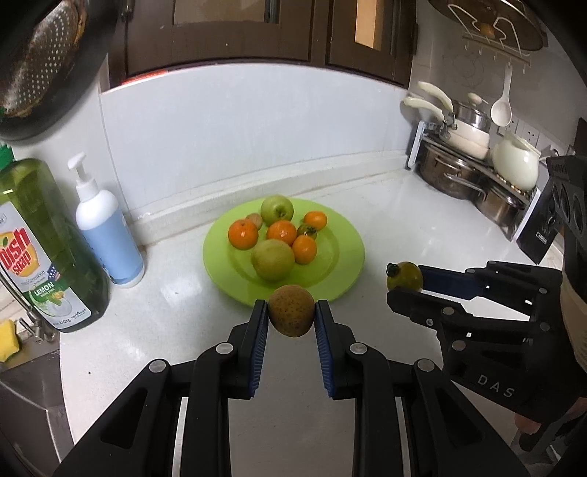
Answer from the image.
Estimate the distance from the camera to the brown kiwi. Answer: 0.113 m
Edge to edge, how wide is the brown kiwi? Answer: 0.023 m
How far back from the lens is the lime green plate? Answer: 0.295 m
